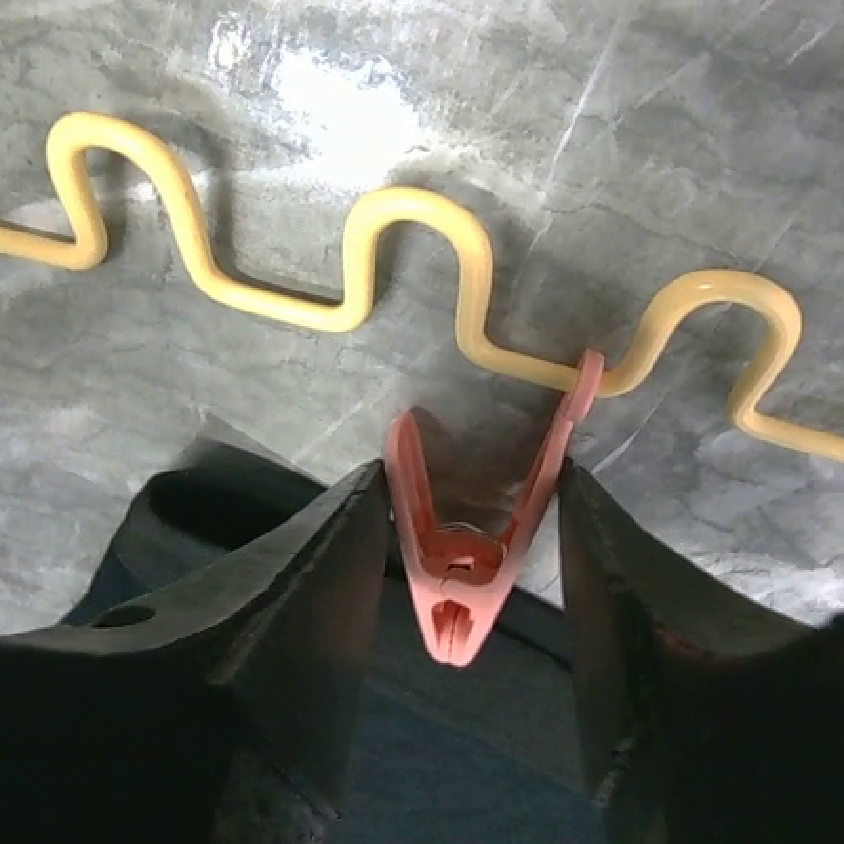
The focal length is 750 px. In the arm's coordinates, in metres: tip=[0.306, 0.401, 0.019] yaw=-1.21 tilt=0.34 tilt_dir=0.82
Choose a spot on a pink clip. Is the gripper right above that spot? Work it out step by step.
Pink clip: at (463, 570)
Going straight down, the gripper lands at: (473, 470)
Gap right in the picture ≈ 0.001 m
Gap up in the picture ≈ -0.013 m
Picture right, in the arm's axes = (cos(yaw), sin(yaw)) = (cos(-1.21), sin(-1.21)) = (0.353, -0.936)
Picture up, in the arm's axes = (-sin(yaw), cos(yaw)) = (0.936, 0.353)
Move = gap right × picture right + gap up × picture up = 0.001 × (0.353, -0.936) + (-0.013) × (0.936, 0.353) = (-0.012, -0.006) m
New position = tip + move = (0.306, 0.401) + (-0.012, -0.006) = (0.294, 0.395) m
Length of the move = √((-0.012)² + (-0.006)²) = 0.013 m
Lined up (within 0.02 m)? 0.013 < 0.02, so yes
